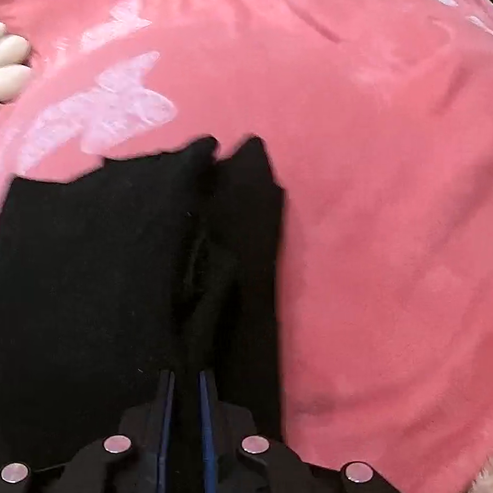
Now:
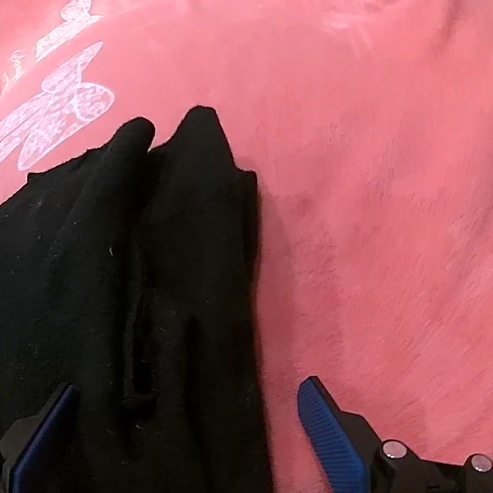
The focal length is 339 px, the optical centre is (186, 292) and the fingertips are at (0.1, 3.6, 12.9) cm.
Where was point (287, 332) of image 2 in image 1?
[294, 307]
